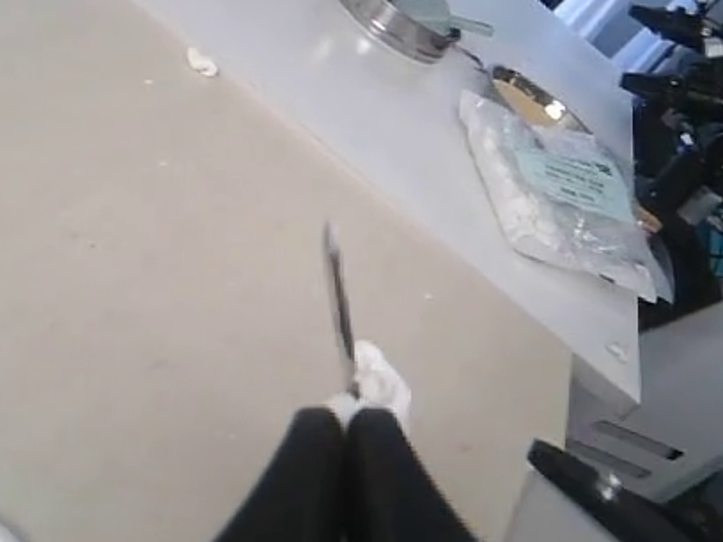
(1) Taking depth into account, what's the distance between the point at (16, 337) and the point at (569, 38) (cm)? Round it. Digits only.
Solution: 198
(2) What's the distance between the point at (337, 18) and the point at (475, 11) (cm)? Round it. Digits only.
Solution: 66
(3) I want the one farther from the camera, the point at (337, 18) or the point at (475, 11).
Solution: point at (475, 11)
